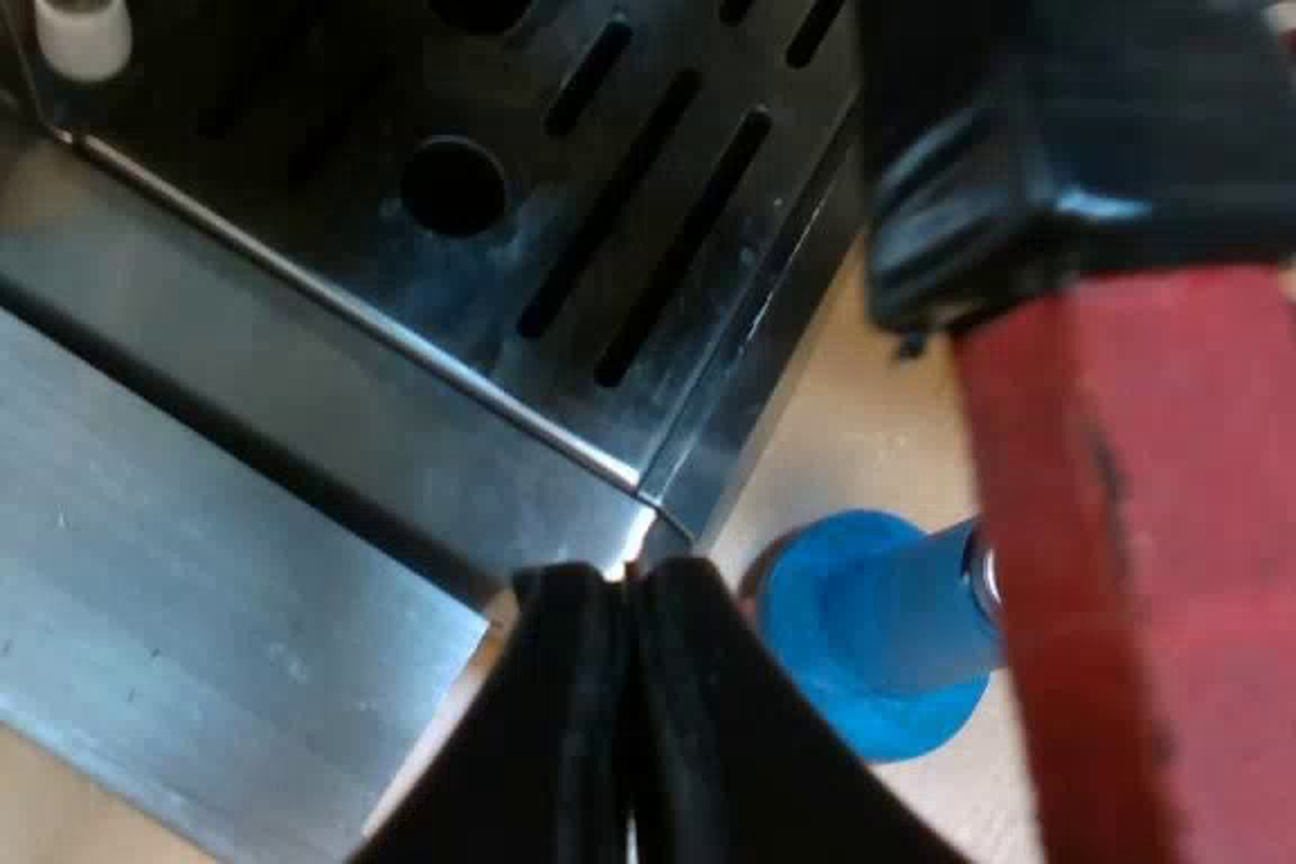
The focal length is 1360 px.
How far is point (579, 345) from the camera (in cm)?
23.5
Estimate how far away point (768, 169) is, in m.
0.257
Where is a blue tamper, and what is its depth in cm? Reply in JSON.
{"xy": [883, 631], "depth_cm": 25.3}
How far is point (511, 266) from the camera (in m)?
0.237
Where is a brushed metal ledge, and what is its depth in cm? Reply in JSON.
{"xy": [104, 550], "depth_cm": 20.9}
